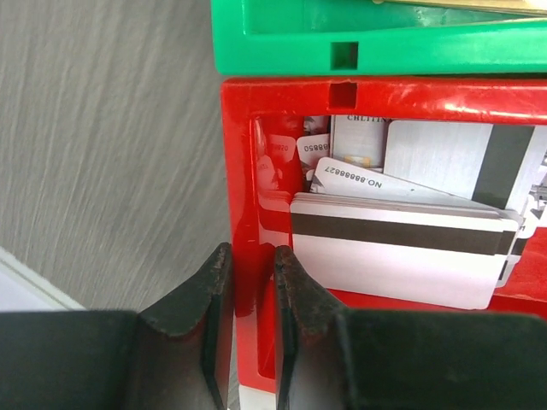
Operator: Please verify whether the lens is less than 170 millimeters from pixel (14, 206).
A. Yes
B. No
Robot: B. No
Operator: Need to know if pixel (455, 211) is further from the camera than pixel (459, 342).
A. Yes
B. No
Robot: A. Yes
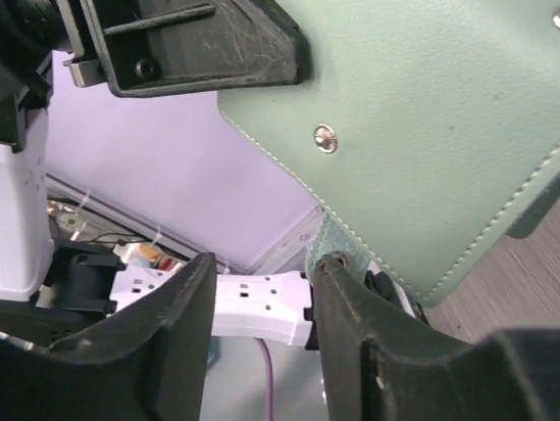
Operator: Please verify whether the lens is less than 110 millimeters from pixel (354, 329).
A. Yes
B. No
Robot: A. Yes
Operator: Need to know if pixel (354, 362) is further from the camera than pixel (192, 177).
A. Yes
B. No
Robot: B. No
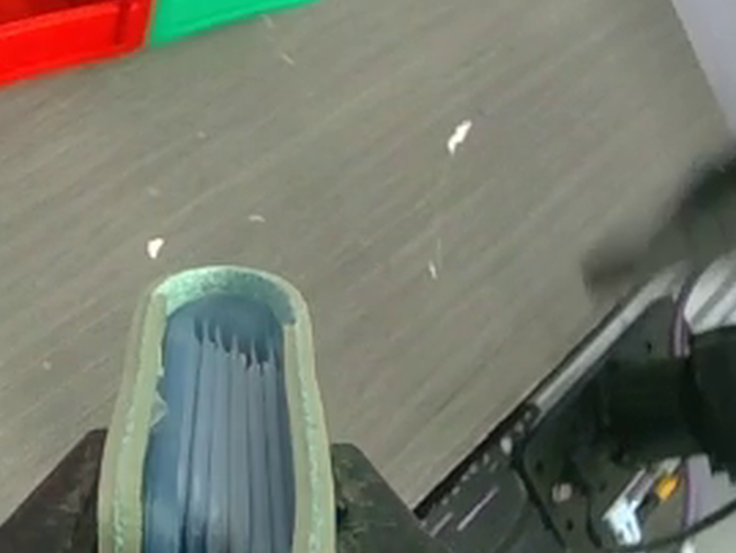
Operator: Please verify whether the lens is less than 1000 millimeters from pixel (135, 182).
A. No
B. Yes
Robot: B. Yes
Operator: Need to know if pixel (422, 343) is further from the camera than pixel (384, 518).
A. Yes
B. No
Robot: A. Yes
